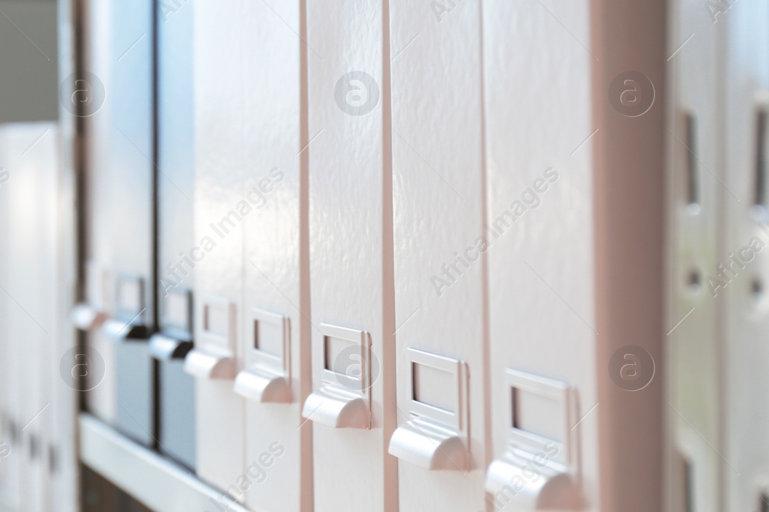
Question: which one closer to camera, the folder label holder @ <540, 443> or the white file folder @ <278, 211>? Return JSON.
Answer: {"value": "folder label holder"}

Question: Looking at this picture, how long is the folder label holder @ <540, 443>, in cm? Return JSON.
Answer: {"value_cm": 5.9}

